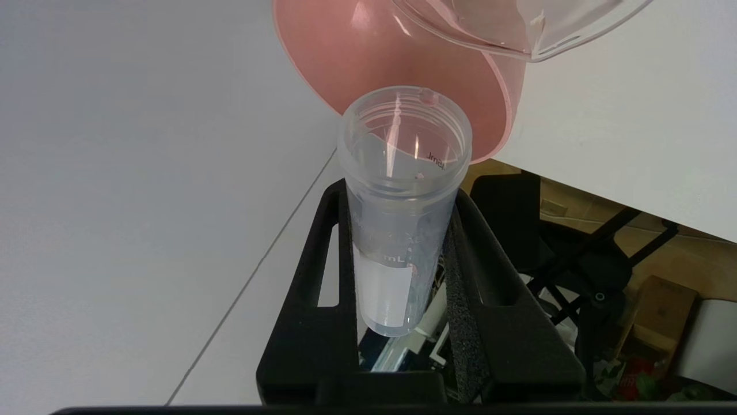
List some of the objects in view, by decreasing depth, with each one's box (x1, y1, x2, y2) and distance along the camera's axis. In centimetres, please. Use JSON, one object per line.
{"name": "cardboard box", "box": [614, 276, 697, 377], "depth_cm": 152.8}
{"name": "black office chair", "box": [470, 172, 678, 400], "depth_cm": 111.6}
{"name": "pink bowl", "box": [273, 0, 525, 163], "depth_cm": 26.1}

